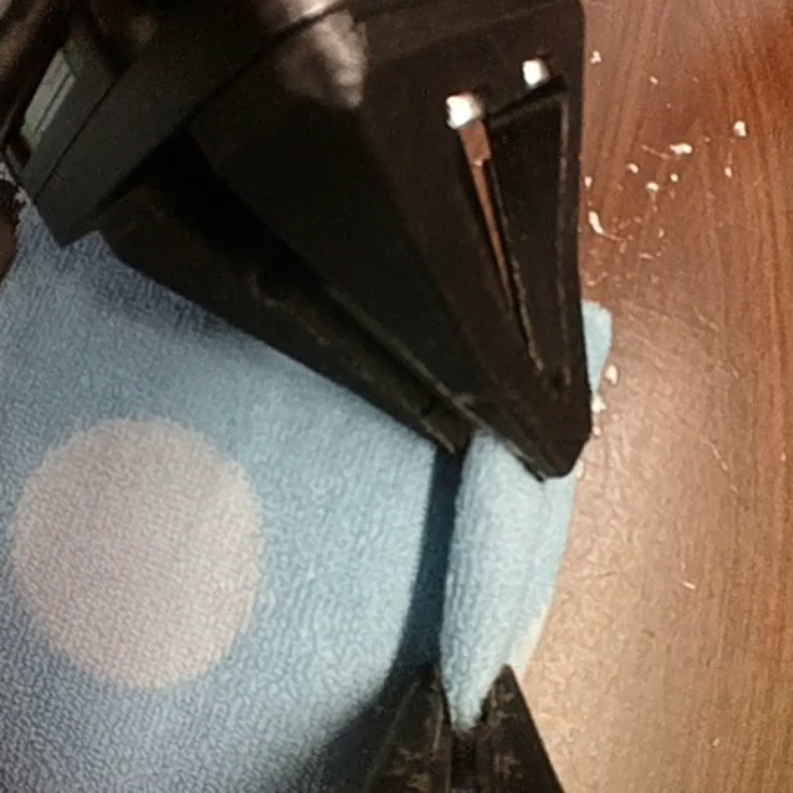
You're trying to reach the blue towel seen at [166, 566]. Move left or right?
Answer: That's left.
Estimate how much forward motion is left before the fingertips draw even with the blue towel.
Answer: Roughly 0.6 centimetres ahead of the tips.
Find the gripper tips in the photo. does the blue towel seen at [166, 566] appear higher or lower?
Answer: In the photo, the blue towel seen at [166, 566] appears higher than the gripper tips.
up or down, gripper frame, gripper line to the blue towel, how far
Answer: Just 2.1 centimetres up.
